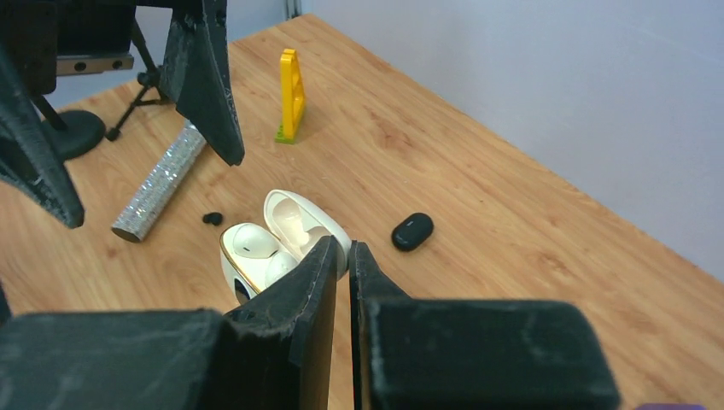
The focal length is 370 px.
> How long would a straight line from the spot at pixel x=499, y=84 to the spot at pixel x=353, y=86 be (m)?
0.268 m.
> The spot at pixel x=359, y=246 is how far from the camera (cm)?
13.0 cm.
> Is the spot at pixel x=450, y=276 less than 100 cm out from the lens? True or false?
True.
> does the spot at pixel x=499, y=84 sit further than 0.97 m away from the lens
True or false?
False.
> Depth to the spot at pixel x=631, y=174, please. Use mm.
503 mm.
